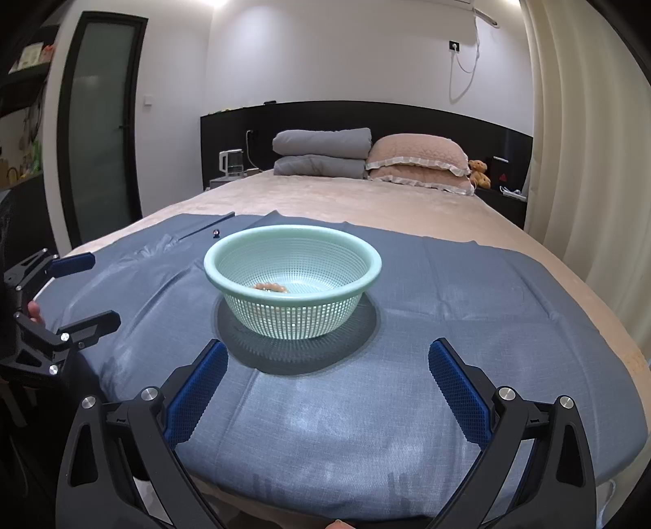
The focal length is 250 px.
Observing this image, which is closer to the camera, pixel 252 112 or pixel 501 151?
pixel 501 151

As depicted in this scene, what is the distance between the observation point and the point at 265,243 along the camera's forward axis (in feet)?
1.19

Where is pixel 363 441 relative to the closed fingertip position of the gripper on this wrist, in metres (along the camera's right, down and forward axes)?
(0.031, 0.105, 0.040)

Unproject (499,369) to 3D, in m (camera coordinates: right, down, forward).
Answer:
(0.197, 0.111, 0.214)

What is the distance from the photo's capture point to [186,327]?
27.2 centimetres

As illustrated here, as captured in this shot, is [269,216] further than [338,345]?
Yes

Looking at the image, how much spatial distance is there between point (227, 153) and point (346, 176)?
1.00m

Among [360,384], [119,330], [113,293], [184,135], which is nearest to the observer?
[360,384]

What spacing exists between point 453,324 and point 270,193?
2.956 ft

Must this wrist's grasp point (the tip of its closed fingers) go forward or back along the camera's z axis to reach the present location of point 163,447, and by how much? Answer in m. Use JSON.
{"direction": "back", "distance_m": 0.088}

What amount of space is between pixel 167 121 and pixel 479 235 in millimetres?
2321

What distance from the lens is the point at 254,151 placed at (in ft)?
6.32

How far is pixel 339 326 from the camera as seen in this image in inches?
10.94

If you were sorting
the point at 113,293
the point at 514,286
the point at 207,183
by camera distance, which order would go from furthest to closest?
the point at 207,183 > the point at 514,286 > the point at 113,293

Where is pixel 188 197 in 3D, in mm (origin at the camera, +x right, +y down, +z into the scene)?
(-1287, -693, 2051)

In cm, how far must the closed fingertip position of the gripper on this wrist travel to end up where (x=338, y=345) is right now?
13.7

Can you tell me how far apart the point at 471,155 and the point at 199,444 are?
6.930 feet

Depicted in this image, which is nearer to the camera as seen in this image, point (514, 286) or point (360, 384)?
point (360, 384)

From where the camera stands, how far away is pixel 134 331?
10.00 inches

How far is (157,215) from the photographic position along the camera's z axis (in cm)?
72.2

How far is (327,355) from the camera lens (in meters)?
0.25

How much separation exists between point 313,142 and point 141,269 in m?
1.33

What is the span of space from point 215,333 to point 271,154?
196.6cm

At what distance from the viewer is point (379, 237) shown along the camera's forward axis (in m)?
0.54

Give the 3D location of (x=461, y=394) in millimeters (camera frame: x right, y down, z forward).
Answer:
(50, 46, 74)

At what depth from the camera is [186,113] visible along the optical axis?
67.01 inches

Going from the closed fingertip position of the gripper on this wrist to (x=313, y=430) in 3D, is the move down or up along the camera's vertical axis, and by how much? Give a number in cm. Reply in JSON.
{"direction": "down", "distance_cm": 9.8}
